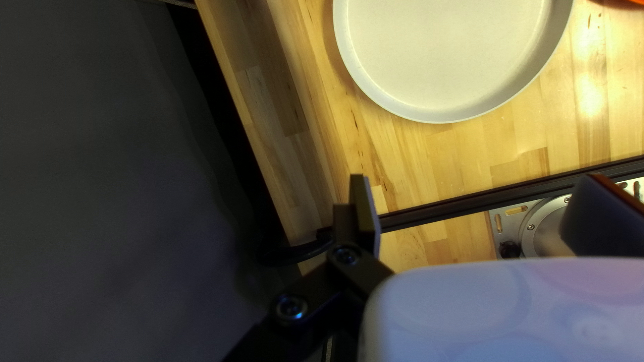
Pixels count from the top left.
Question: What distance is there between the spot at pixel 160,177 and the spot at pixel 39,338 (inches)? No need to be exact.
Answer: Somewhere around 9 inches.

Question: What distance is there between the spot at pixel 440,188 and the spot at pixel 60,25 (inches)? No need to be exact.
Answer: Somewhere around 19 inches.

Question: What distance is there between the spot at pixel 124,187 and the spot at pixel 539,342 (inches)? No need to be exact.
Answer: Somewhere around 17 inches.

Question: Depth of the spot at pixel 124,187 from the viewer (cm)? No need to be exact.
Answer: Maybe 40 centimetres.

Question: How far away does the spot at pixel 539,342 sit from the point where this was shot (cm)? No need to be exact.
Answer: Around 6 centimetres.

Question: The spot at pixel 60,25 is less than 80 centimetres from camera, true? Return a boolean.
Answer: true

